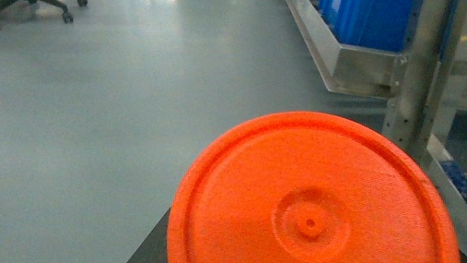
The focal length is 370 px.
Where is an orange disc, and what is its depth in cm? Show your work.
Position in the image: (307, 226)
Edge pixels: (169, 221), (449, 221)
Apparent span = 449 - 169 = 280 px
True span ≈ 5.0 cm
Depth = focal length · true span / apparent span = 370 · 5.0 / 280 = 6.6 cm
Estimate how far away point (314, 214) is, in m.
0.06
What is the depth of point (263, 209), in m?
0.07
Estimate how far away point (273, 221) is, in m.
0.06
